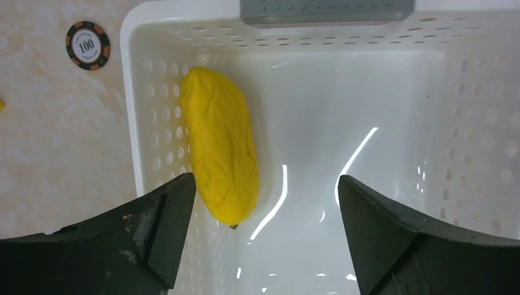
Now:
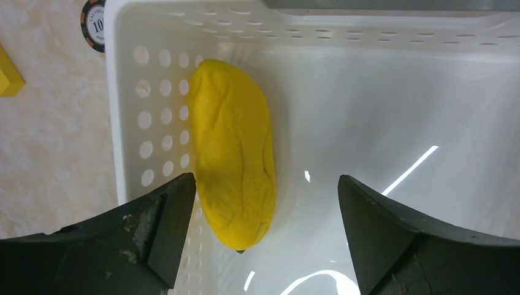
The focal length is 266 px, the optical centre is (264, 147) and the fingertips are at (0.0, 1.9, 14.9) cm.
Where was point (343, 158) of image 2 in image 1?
[308, 141]
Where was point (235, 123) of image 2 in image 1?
[223, 115]
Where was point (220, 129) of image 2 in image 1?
[211, 120]
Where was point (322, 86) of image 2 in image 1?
[285, 83]
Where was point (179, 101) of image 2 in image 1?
[174, 102]
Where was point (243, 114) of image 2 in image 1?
[228, 107]
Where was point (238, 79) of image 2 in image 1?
[221, 81]
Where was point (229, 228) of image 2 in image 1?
[224, 204]
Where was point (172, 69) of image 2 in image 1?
[167, 75]
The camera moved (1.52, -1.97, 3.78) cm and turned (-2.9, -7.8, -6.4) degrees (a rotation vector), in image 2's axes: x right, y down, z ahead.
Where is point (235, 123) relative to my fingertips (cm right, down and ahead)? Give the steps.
In image 1: (223, 115)
Lens distortion: small
Without the rotation = (223, 115) rotated by (2.9, 7.8, 6.4) degrees = (264, 99)
Shift in x = 264 - 235 = 29 px
Pixels from centre = 264 - 264 = 0 px
Depth = (focal length · move right - pixels from centre · move ahead) / shift = (266 · 1.52 - 0 · 3.78) / 29 = (404.32 - 0) / 29 = 404.32 / 29 = 13.9 cm
Right of the camera = (x - centre x) · depth / focal length = (235 - 264) · 13.9 / 266 = -1.5 cm
Down from the camera = (y - centre y) · depth / focal length = (123 - 147) · 13.9 / 266 = -1.3 cm
Offset = (right, down, depth) - fingertips = (-1.5, -1.3, 13.9) - (0.0, 1.9, 14.9) = (-1.5, -3.2, -1.0) cm
Would closing now pinch that exact spot? no
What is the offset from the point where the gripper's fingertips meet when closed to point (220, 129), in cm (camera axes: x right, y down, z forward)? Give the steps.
In image 1: (211, 120)
Lens distortion: small
Without the rotation = (211, 120) rotated by (2.9, 7.8, 6.4) degrees = (252, 103)
Shift in x = 252 - 220 = 32 px
Pixels from centre = 252 - 264 = -12 px
Depth = (focal length · move right - pixels from centre · move ahead) / shift = (266 · 1.52 - (-12) · 3.78) / 32 = (404.32 - (-45.36)) / 32 = 449.68 / 32 = 14.1 cm
Right of the camera = (x - centre x) · depth / focal length = (220 - 264) · 14.1 / 266 = -2.3 cm
Down from the camera = (y - centre y) · depth / focal length = (129 - 147) · 14.1 / 266 = -1.0 cm
Offset = (right, down, depth) - fingertips = (-2.3, -1.0, 14.1) - (0.0, 1.9, 14.9) = (-2.3, -2.9, -0.8) cm
Would closing now pinch that exact spot? no
